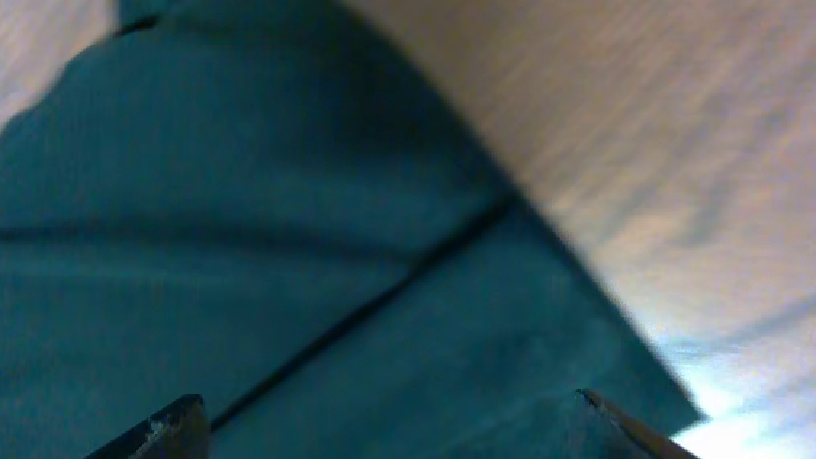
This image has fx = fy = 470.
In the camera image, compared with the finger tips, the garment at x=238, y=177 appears higher.
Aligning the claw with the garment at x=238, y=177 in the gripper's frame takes 2.5 in to the left and 0.7 in up.
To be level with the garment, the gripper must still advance 4.9 in.
